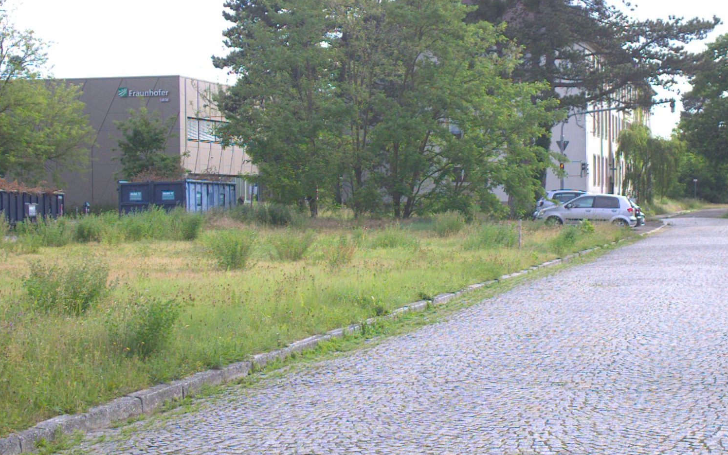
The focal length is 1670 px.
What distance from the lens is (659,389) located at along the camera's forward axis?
12917mm

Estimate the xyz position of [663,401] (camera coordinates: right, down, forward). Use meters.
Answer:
(2.19, 1.26, 12.19)

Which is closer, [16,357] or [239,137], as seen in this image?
[16,357]

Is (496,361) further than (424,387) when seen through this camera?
Yes

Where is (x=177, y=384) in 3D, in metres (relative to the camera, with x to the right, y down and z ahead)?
(-1.49, 1.25, 13.35)

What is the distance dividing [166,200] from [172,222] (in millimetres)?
8315

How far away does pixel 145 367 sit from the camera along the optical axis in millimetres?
13426

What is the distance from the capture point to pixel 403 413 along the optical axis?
11.5 meters

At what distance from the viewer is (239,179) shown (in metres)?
61.8

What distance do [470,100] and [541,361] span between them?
150 feet

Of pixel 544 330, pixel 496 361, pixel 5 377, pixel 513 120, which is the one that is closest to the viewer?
pixel 5 377

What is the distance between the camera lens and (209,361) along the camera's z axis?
14373mm

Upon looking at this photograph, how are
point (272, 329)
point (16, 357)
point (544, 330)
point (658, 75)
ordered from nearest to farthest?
point (16, 357) < point (272, 329) < point (544, 330) < point (658, 75)

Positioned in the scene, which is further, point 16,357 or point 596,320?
point 596,320

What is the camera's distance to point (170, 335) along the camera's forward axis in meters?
14.2

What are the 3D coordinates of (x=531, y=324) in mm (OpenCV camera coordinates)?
(1957, 1131, 19549)

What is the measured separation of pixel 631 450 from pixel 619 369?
4.65 meters

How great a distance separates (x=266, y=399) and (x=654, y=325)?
6849mm

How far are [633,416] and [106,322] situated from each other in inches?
209

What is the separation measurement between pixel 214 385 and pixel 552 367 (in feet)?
9.71

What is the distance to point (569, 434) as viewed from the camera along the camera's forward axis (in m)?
10.4

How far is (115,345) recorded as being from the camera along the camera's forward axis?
14.0 meters

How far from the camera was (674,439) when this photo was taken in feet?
33.3
